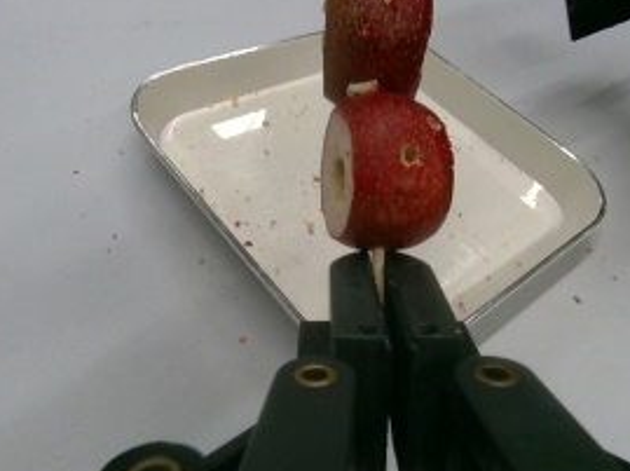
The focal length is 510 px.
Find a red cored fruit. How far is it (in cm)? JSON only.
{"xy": [387, 165], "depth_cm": 9.0}
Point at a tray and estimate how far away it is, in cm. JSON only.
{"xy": [230, 111], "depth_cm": 21.9}
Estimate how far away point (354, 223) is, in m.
0.095
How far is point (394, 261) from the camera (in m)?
0.100
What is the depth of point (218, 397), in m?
0.144
